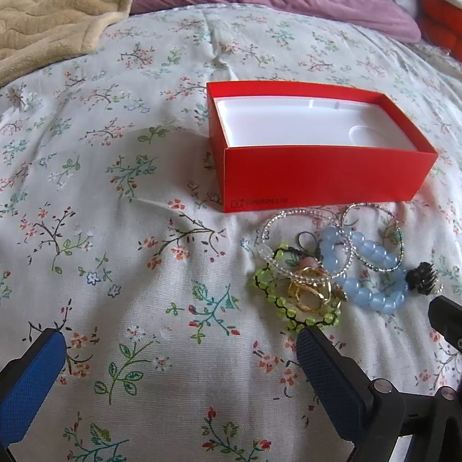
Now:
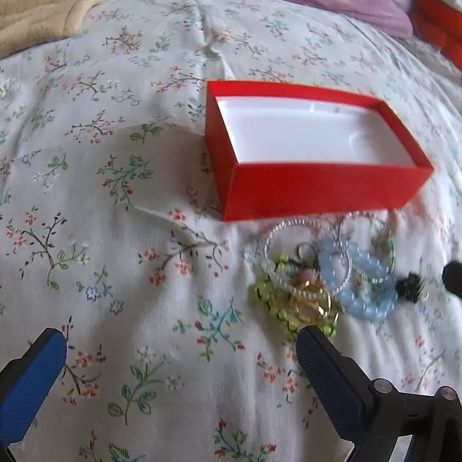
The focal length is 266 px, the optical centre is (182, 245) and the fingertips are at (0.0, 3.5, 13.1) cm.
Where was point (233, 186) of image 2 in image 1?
[226, 171]
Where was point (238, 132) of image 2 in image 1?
[236, 127]
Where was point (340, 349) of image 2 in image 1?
[343, 342]
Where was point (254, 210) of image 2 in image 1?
[253, 200]
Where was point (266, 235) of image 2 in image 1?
[265, 224]
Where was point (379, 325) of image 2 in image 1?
[388, 318]
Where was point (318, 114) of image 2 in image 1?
[318, 109]
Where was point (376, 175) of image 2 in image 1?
[375, 160]
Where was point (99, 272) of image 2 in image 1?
[100, 258]
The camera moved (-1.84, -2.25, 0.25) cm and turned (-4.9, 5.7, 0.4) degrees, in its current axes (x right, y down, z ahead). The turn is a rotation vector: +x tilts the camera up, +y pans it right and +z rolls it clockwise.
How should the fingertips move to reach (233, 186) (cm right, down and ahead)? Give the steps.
Same point in image 1: (226, 171)
Lens distortion: small
With the camera's turn undone = (226, 171) rotated by (4.9, -5.7, -0.4) degrees = (199, 147)
Disparity in y = 147 - 186 = -39 px
Pixels from centre = 147 - 245 = -98 px
Depth = (focal length * move down - pixels from centre * move ahead) / disparity = (266 * (-2.25) - (-98) * 0.25) / (-39) = (-598.5 - (-24.5)) / (-39) = -574 / (-39) = 14.7 cm
Right of the camera = (x - centre x) * depth / focal length = (233 - 182) * 14.7 / 266 = 2.8 cm
Down from the camera = (y - centre y) * depth / focal length = (186 - 245) * 14.7 / 266 = -3.3 cm
Offset = (right, down, depth) - fingertips = (2.8, -3.3, 14.7) - (0.0, 3.5, 13.1) = (2.8, -6.8, 1.6) cm
Would closing now pinch that exact spot? no
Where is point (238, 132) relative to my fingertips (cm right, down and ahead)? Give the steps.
Same point in image 1: (236, 127)
Lens distortion: significant, but it mostly cancels in the depth
With the camera's turn undone = (236, 127) rotated by (4.9, -5.7, -0.4) degrees = (210, 100)
Disparity in y = 100 - 132 = -32 px
Pixels from centre = 100 - 245 = -145 px
Depth = (focal length * move down - pixels from centre * move ahead) / disparity = (266 * (-2.25) - (-145) * 0.25) / (-32) = (-598.5 - (-36.25)) / (-32) = -562.25 / (-32) = 17.6 cm
Right of the camera ~ 4.0 cm
Down from the camera ~ -8.1 cm
Offset = (right, down, depth) - fingertips = (4.0, -8.1, 17.6) - (0.0, 3.5, 13.1) = (4.0, -11.6, 4.5) cm
Would closing now pinch that exact spot? no
